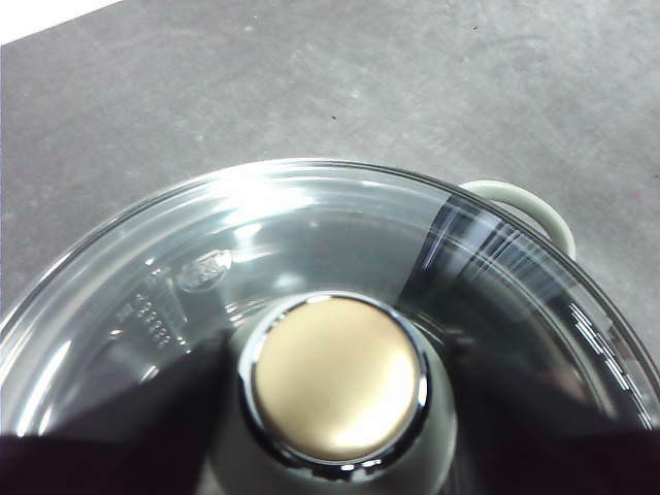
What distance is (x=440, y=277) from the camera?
218 millimetres

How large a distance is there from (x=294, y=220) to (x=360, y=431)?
0.124m

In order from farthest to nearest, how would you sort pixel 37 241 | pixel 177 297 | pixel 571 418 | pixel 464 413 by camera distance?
pixel 37 241 > pixel 177 297 > pixel 464 413 > pixel 571 418

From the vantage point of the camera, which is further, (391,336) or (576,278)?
(576,278)

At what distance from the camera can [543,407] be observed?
86 mm

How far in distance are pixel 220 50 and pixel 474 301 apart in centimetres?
40.0

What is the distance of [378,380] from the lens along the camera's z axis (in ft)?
0.365

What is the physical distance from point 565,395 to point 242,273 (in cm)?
14.7

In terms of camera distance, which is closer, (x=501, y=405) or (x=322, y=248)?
(x=501, y=405)

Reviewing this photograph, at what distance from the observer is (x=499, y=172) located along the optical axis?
1.344ft

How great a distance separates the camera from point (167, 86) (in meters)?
0.451

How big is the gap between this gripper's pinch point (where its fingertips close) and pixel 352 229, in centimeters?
9.2

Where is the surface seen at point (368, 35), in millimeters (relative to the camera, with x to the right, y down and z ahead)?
(34, -232, 512)

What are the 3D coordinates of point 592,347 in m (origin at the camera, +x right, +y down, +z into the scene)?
(0.102, 0.040, 0.189)

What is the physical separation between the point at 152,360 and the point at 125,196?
209mm

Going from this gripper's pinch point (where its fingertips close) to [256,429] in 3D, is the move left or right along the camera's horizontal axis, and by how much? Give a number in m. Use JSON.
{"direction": "left", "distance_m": 0.018}

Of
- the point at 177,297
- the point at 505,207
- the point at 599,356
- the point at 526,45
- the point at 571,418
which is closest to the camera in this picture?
the point at 571,418

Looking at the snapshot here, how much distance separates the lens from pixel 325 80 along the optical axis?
1.529ft

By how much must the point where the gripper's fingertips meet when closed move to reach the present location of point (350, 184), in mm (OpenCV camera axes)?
(6, -57, 84)

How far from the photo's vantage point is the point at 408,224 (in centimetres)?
21.4

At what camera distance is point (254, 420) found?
0.350 ft

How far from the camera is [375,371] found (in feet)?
0.368

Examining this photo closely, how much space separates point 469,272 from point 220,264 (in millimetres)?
113

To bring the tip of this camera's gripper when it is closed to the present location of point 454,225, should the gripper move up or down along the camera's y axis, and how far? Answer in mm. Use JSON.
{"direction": "up", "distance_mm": 37}

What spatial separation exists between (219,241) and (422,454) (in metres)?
0.133

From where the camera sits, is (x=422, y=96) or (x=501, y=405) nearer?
(x=501, y=405)

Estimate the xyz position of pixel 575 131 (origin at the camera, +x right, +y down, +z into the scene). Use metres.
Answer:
(0.224, -0.110, 0.443)
